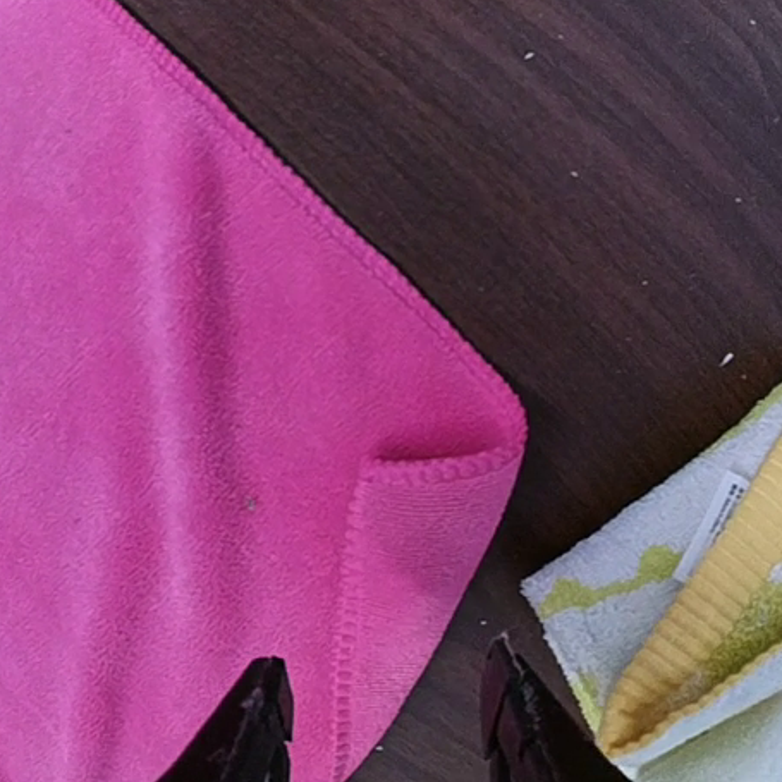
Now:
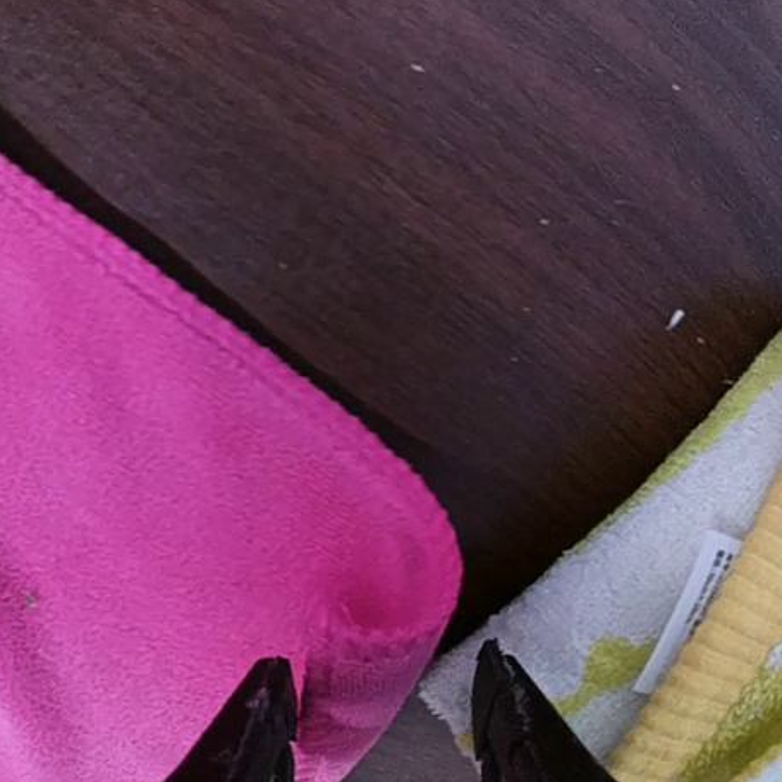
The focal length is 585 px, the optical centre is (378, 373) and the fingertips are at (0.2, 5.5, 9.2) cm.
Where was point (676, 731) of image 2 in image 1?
[702, 615]
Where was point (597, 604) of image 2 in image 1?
[649, 524]
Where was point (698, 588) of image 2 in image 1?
[718, 508]
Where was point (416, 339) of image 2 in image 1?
[558, 348]
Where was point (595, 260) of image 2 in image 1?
[675, 312]
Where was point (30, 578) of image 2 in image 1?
[255, 486]
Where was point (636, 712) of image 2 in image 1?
[674, 597]
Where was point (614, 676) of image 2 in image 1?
[659, 569]
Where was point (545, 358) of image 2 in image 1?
[638, 373]
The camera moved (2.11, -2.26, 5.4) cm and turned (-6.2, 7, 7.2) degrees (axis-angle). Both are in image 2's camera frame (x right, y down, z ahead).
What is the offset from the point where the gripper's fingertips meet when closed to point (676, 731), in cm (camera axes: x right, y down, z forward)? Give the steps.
In image 1: (702, 615)
Lens distortion: too large to triangulate
Depth by eye ≈ 7.8 cm
Right of the camera ≈ 5.1 cm
Down from the camera ≈ 6.2 cm
Offset = (right, down, depth) − fingertips = (5.1, 6.2, 7.8) − (0.2, 5.5, 9.2) = (4.9, 0.7, -1.4) cm
Would closing now pinch that exact spot? maybe
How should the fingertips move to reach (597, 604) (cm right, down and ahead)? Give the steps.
In image 1: (649, 524)
Lens distortion: noticeable, but triangulation still works here
With the camera's turn undone = (649, 524) rotated by (6.2, -7, -7.2) degrees = (574, 424)
Disparity in y = 424 − 604 = -180 px
Pixels from centre = 424 − 373 = 51 px
Depth = (focal length × move down − pixels from centre × move ahead) / disparity = (585 × (-2.26) − 51 × 5.4) / (-180) = (-1322.1 − 275.4) / (-180) = -1597.5 / (-180) = 8.9 cm
Right of the camera ≈ 3.7 cm
Down from the camera ≈ 3.9 cm
Offset = (right, down, depth) − fingertips = (3.7, 3.9, 8.9) − (0.2, 5.5, 9.2) = (3.5, -1.6, -0.3) cm
Would closing now pinch that exact spot? maybe
